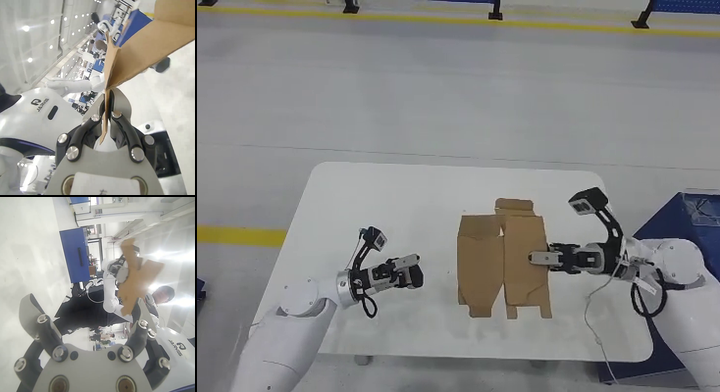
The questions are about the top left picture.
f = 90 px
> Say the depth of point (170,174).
Roughly 50.3 cm
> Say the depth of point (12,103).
Roughly 34.8 cm
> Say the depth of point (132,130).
Roughly 7.1 cm
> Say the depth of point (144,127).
Roughly 79.3 cm
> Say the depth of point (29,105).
Roughly 35.2 cm
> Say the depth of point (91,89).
Roughly 68.2 cm
